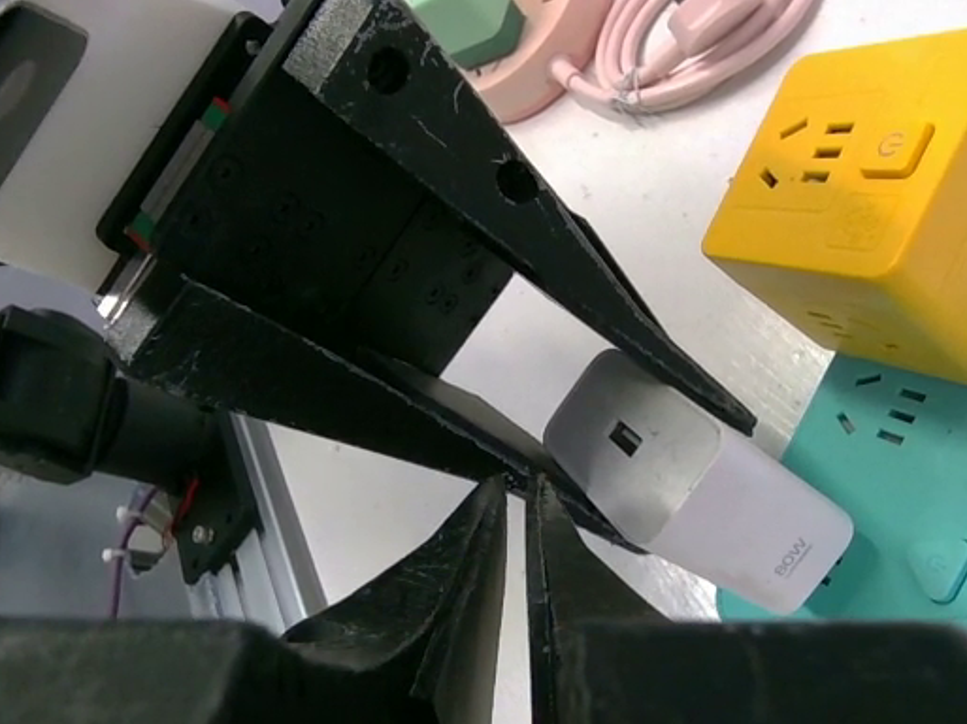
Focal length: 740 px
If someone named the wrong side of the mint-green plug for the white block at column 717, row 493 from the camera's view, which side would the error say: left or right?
Left.

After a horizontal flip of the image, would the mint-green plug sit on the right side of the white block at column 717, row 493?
Yes.

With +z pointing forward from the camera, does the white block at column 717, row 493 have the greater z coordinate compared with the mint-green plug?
No.

